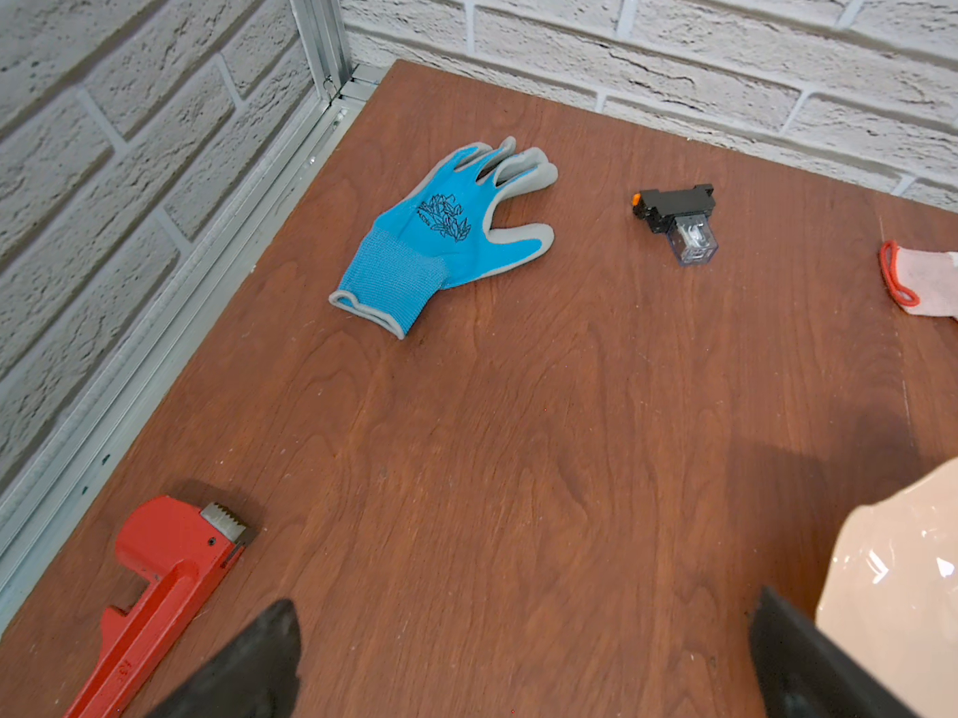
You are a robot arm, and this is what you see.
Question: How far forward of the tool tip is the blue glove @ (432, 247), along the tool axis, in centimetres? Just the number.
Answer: 30.1

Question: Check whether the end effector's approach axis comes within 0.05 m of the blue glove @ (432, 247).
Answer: No.

